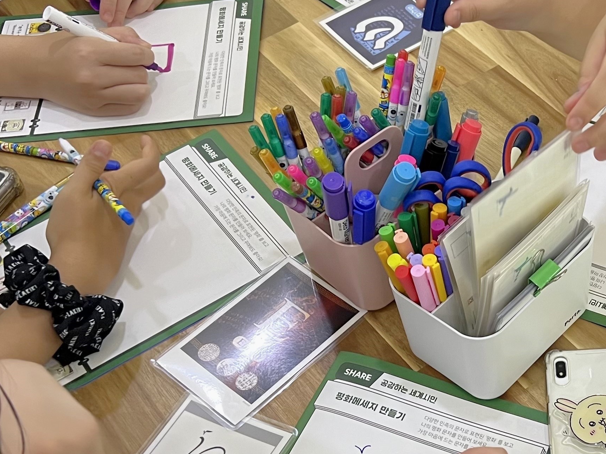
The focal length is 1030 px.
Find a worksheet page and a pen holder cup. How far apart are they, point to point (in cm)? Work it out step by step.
Worksheet page: pixel (175, 91), depth ≈ 94.7 cm
Pen holder cup: pixel (502, 345), depth ≈ 70.1 cm
Gap in the image plane ≈ 36.5 cm
Depth gap = 94.7 − 70.1 = 24.6 cm
Straight-line distance = √(gap in the image plane² + depth gap²) = √(36.5² + 24.6²) = 44.0 cm
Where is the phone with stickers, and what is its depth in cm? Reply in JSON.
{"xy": [594, 433], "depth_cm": 71.4}
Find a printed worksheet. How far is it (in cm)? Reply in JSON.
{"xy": [172, 253], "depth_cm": 84.5}
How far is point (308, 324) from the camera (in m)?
0.797
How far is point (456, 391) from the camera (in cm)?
75.4
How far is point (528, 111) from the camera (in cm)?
89.6
